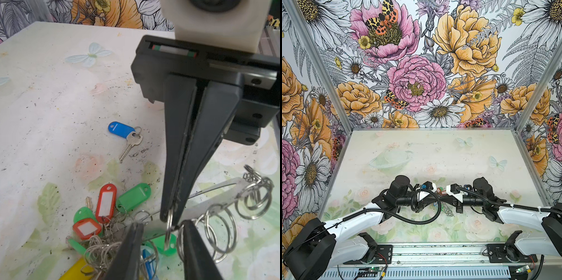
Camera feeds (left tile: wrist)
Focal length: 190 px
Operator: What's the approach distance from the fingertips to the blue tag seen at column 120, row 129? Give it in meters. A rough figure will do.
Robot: Around 0.22 m to go.
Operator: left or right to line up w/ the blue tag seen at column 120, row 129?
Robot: From what I can see, left.
